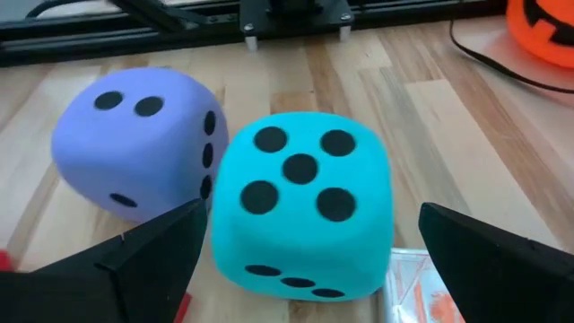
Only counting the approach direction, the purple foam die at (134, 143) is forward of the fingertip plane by 2 inches.
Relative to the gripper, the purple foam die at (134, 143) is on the left.
